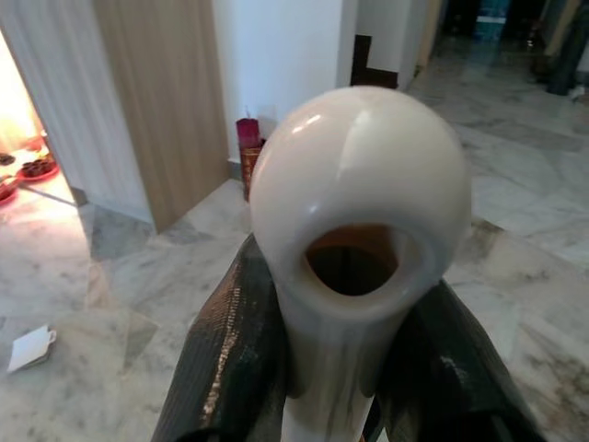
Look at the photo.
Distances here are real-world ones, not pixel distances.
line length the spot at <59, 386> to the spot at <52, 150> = 32.0 in
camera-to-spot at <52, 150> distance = 50.5 in
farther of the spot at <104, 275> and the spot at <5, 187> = The spot at <5, 187>
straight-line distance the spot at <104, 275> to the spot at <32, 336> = 9.2 in
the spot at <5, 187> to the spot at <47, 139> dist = 14.5 in
